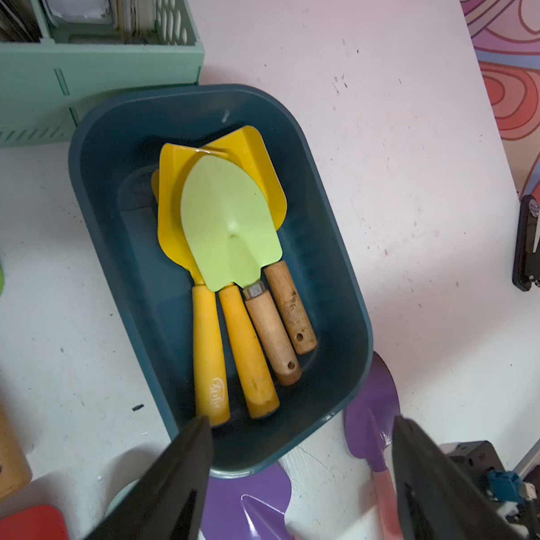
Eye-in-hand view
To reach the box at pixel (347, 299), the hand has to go right.
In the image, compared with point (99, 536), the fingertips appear higher.
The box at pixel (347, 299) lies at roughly 26.1 cm from the camera.
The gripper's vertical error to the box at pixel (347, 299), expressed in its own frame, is 5.5 cm down.
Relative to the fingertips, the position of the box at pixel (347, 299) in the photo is higher.
